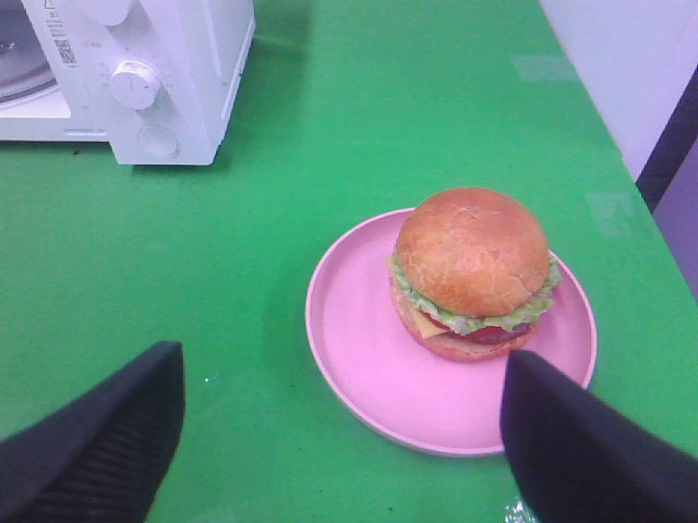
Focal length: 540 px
what depth is the burger near (471, 267) at
1. 0.323 meters
2. 0.678 meters
=> 1. 0.323 meters
What depth would a depth sensor at the camera report for point (636, 245)?
1. 1.801 meters
2. 0.917 meters
3. 0.238 meters
4. 0.467 meters
=> 4. 0.467 meters
How far into the scene is the pink plate near (349, 339), counting from the camera?
1. 0.228 meters
2. 0.393 meters
3. 0.132 meters
4. 0.677 meters
=> 2. 0.393 meters
what is distance of the white wall near (622, 56) to the camera
1. 0.330 meters
2. 0.565 meters
=> 2. 0.565 meters
What is the distance between the camera and point (179, 466)?
1. 0.346 meters
2. 0.231 meters
=> 1. 0.346 meters
